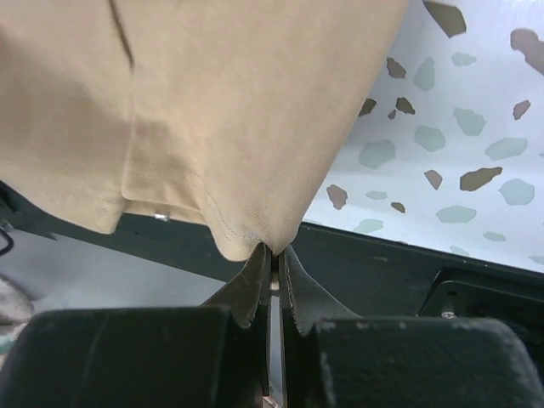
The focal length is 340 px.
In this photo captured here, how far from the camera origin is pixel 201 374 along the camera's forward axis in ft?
0.10

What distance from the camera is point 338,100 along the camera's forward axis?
0.466 feet

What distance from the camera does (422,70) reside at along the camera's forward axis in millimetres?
134

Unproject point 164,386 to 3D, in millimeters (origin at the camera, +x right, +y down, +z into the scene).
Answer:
(-10, 16, 29)

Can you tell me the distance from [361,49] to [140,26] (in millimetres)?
104

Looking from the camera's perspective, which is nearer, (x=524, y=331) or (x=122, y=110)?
(x=122, y=110)

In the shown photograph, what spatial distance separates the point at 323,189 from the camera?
20.2cm

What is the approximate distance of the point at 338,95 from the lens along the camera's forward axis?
0.14m

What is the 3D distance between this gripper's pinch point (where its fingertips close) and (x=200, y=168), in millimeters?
81

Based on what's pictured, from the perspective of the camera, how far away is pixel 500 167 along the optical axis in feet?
0.51

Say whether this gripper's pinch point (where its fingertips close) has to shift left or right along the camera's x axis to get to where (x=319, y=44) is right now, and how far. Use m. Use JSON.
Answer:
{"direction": "right", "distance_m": 0.018}

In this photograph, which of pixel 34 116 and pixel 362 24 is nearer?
pixel 362 24

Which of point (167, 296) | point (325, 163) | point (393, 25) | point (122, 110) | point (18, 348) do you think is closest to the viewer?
point (18, 348)

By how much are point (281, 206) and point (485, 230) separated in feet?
0.40

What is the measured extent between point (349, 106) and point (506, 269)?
0.15m

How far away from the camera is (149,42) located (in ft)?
0.52

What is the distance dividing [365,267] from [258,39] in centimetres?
16.8

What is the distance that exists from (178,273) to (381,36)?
301 mm

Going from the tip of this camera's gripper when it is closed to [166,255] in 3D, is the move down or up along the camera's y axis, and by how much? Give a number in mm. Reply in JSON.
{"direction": "down", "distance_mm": 27}

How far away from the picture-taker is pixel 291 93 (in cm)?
15.2

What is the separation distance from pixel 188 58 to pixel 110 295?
1.442 feet

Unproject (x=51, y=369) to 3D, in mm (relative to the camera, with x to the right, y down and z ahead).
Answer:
(-21, 15, 30)

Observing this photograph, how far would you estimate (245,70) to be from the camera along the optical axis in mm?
155

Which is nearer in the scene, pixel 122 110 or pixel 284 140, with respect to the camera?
pixel 284 140

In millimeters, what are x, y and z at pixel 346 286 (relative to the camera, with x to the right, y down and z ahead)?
(54, 61, 266)

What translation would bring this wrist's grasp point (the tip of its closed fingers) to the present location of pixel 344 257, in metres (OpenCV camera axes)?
(0.049, 0.017, 0.093)

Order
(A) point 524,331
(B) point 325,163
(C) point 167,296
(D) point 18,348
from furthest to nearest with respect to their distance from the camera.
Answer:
1. (C) point 167,296
2. (A) point 524,331
3. (B) point 325,163
4. (D) point 18,348
